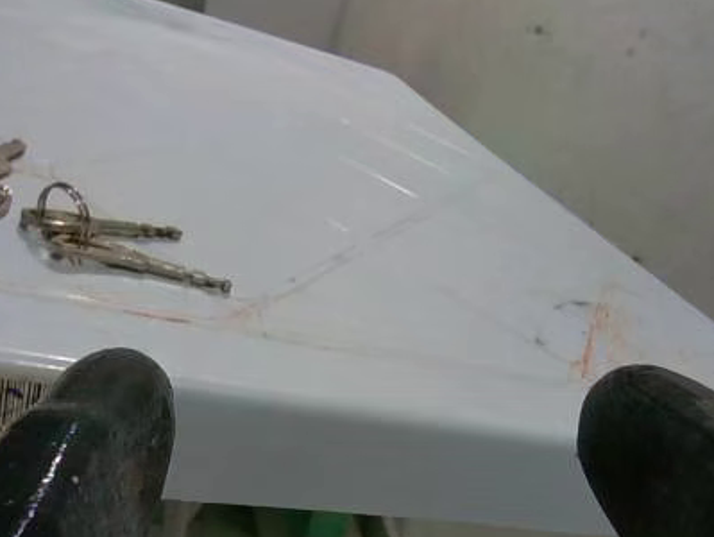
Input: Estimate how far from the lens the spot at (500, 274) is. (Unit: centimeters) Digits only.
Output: 38.2
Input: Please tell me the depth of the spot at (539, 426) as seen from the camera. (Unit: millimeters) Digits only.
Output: 248
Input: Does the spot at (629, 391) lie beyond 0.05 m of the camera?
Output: yes
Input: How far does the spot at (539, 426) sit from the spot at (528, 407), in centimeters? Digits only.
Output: 1.1
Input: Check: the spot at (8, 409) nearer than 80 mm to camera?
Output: no
